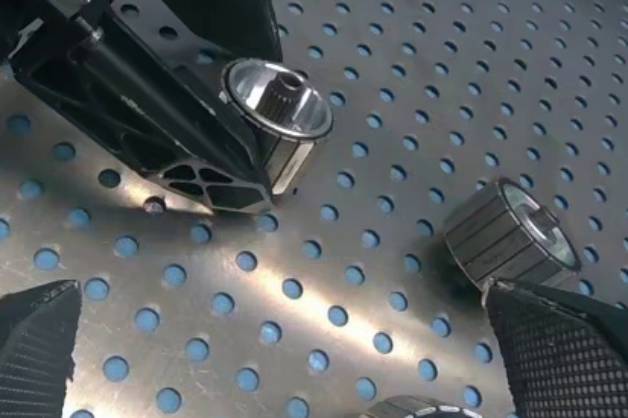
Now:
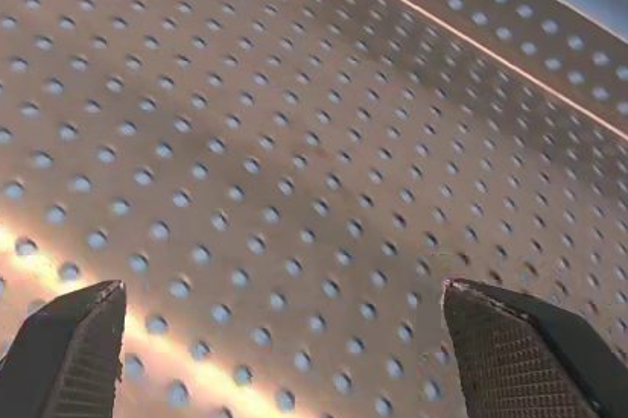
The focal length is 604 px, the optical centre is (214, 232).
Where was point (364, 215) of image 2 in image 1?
[425, 19]
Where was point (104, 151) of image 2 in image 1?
out of view
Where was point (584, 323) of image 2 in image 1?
on the gripper
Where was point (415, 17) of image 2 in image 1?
out of view
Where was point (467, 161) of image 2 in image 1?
out of view
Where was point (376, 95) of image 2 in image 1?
out of view
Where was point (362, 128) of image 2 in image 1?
out of view
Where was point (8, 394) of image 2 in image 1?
on the gripper
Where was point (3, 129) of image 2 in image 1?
out of view
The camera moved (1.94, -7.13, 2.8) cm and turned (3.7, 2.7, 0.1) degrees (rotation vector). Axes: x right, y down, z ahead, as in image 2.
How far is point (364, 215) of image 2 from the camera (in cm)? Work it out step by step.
In image 1: (425, 19)
Lens distortion: small
With the camera's turn undone = (425, 19) rotated by (-3.7, -2.7, -0.1) degrees = (389, 64)
Parallax in y = 64 - 215 = -151 px
Pixels from centre = 64 - 232 = -168 px
Depth = (focal length × move down - pixels from centre × move ahead) / parallax = (604 × (-7.13) - (-168) × 2.8) / (-151) = (-4306.52 - (-470.4)) / (-151) = -3836.12 / (-151) = 25.4 cm
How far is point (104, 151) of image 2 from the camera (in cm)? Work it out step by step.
In image 1: out of view, so can't triangulate
Estimated depth ≈ 22.7 cm
